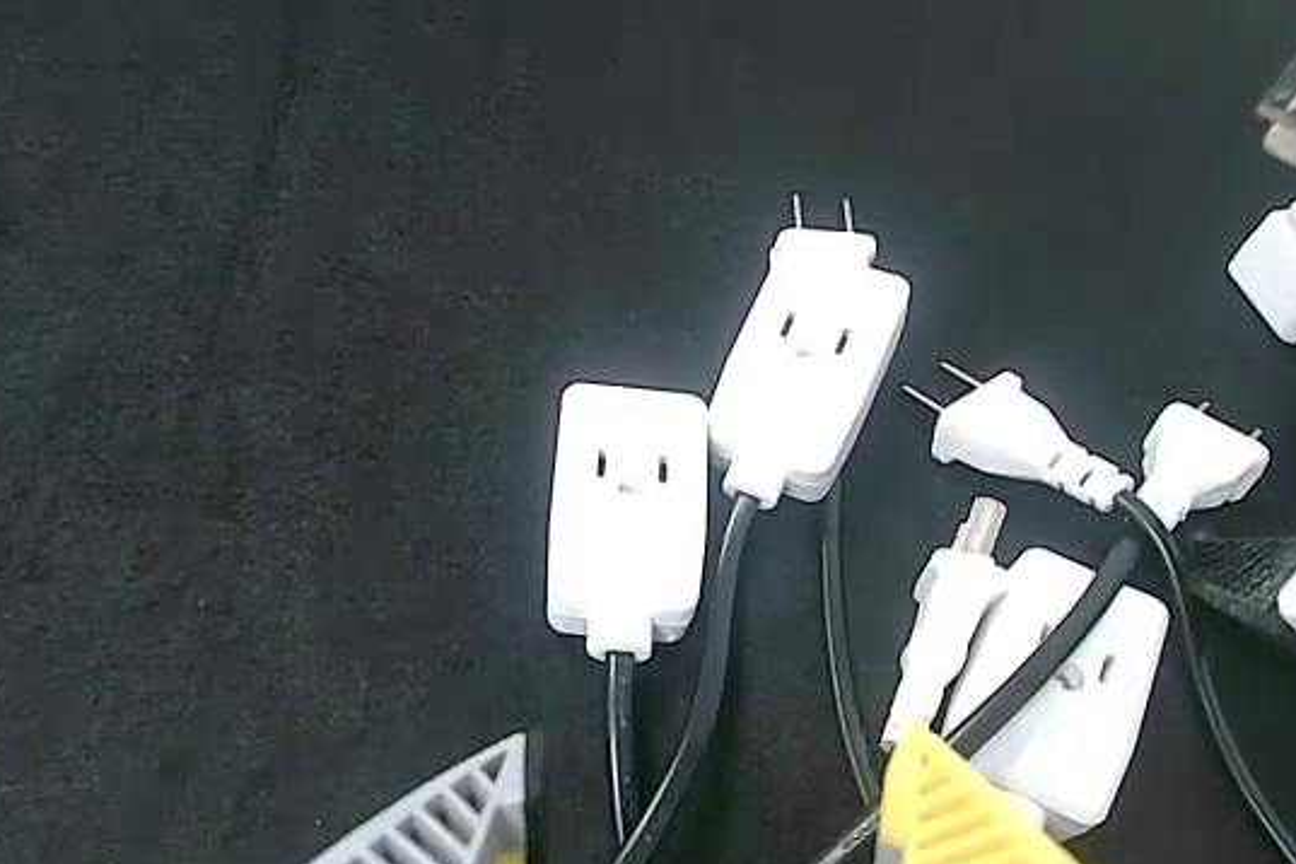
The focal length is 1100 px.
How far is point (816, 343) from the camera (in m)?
0.224
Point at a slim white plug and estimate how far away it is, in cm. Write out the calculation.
Pixel: (956, 585)
Edge pixels: (880, 738), (1001, 504)
Span in the image = √((1001 − 880)² + (738 − 504)²) = 263 px
True span ≈ 5.2 cm
Depth = focal length × true span / span in the image = 1100 × 5.2 / 263 = 21.7 cm
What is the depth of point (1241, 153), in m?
0.302
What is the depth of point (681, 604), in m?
0.202
